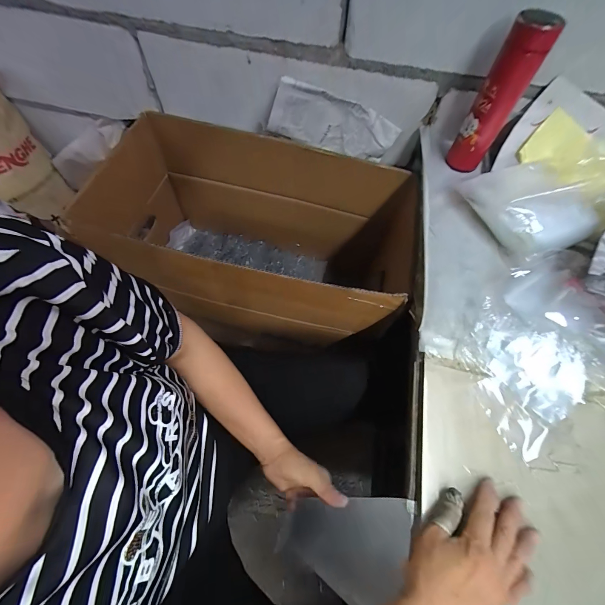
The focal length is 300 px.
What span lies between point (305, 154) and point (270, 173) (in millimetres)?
95

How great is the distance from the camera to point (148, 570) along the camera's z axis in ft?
0.82

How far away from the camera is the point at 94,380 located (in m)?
0.22

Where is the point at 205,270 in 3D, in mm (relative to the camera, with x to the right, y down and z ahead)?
(-164, -55, 502)

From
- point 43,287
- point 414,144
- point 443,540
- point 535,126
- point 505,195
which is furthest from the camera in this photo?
point 414,144

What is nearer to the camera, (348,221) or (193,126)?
(193,126)

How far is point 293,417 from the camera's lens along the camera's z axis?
22.73 inches

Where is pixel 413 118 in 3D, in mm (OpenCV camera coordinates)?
(243, -404, 648)

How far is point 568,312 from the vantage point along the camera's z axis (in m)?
0.45

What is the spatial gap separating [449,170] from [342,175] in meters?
0.22

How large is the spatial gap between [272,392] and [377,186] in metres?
0.51

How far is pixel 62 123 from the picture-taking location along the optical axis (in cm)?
75.4

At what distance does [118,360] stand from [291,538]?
35.3cm

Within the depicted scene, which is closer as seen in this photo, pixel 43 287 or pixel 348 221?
pixel 43 287

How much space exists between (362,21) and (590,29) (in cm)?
38.5

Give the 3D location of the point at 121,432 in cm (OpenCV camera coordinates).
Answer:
(-14.3, 10.3, 23.3)

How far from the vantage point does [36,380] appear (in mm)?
186

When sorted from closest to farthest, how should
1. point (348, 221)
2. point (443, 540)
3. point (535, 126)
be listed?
point (443, 540) < point (535, 126) < point (348, 221)

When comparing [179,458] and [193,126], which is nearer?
[179,458]

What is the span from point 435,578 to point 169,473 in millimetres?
263

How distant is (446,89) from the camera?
0.60 metres

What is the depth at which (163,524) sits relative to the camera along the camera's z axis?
275mm

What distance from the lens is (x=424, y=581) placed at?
271mm
